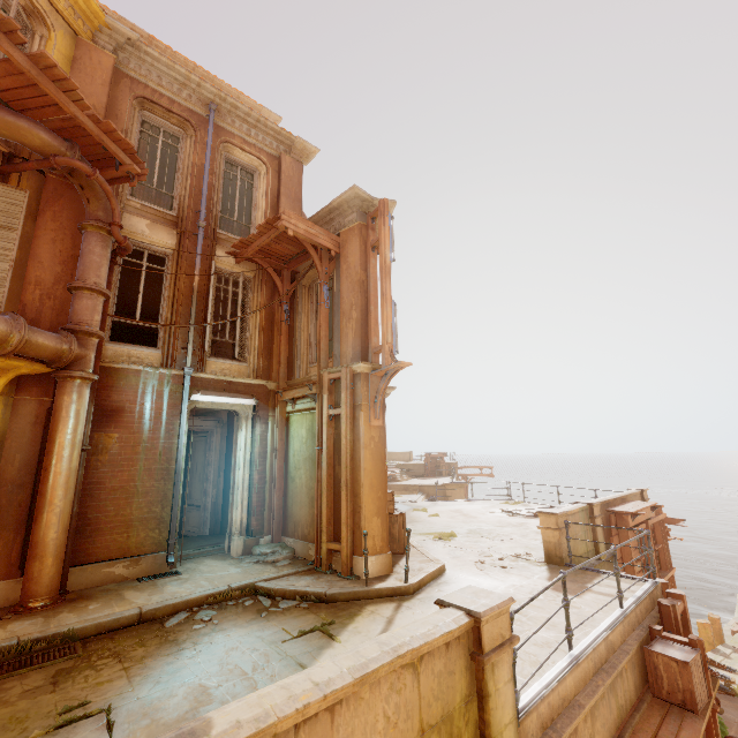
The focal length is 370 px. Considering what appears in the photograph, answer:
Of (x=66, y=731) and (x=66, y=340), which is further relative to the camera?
(x=66, y=340)

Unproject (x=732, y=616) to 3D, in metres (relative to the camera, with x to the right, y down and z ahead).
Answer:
(22.18, 15.08, 22.50)

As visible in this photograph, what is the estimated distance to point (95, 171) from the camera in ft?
23.8

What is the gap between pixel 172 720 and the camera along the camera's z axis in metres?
3.83

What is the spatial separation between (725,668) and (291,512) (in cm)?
1492

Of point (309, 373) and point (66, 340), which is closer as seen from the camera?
point (66, 340)

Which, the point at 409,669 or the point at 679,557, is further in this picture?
the point at 679,557

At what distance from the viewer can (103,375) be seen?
26.2 feet

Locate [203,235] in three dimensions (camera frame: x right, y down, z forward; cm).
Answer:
(-452, -364, 1008)

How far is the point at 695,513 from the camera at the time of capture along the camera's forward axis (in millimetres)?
60062

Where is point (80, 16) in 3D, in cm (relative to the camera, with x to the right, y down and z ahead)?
(-678, -826, 866)

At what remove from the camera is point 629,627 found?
6008mm

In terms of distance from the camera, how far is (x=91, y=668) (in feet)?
15.8

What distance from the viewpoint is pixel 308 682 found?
2484 millimetres

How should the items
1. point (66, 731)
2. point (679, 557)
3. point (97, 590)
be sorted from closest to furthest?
point (66, 731)
point (97, 590)
point (679, 557)

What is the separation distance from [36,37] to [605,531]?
18.8 meters

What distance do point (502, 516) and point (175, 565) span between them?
1252 cm

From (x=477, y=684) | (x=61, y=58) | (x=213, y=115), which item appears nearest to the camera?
(x=477, y=684)

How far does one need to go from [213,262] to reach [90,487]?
19.8 feet

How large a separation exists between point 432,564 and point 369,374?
4541 mm

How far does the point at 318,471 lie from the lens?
874 centimetres

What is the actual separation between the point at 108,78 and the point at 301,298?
6.96 m

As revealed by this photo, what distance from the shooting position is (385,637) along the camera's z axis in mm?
3055
